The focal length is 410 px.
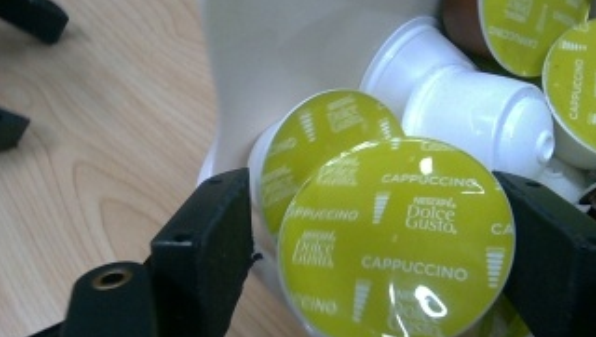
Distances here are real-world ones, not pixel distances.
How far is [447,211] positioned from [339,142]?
44mm

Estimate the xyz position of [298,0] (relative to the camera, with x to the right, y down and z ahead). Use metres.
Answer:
(0.001, -0.046, 0.112)

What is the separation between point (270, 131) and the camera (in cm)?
10.8

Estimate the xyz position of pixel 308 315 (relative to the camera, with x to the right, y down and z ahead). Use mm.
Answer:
(2, 33, 89)

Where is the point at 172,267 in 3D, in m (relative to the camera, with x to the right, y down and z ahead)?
(-0.021, 0.017, 0.069)

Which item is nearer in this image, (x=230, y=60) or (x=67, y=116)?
(x=230, y=60)

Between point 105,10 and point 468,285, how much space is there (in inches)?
11.77

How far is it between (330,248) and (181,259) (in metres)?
0.04

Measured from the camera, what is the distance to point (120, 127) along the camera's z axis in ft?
0.71

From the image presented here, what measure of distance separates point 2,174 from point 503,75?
22.2 centimetres

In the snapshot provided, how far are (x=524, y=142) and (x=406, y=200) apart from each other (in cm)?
6.0

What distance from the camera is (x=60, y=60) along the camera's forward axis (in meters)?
0.25

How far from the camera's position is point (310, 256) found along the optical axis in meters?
0.09

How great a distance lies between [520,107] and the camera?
0.373 feet

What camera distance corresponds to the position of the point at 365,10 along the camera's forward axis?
131 millimetres

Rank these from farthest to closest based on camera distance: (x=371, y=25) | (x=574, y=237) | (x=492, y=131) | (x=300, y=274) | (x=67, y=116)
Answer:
1. (x=67, y=116)
2. (x=371, y=25)
3. (x=492, y=131)
4. (x=300, y=274)
5. (x=574, y=237)

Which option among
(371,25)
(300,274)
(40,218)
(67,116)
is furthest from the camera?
(67,116)

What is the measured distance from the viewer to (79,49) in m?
0.26

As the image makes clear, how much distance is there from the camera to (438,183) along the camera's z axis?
75mm

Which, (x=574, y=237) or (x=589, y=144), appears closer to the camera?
(x=574, y=237)

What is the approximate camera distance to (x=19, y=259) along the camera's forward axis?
17.1 cm

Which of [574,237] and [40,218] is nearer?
[574,237]

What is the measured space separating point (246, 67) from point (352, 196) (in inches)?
2.14
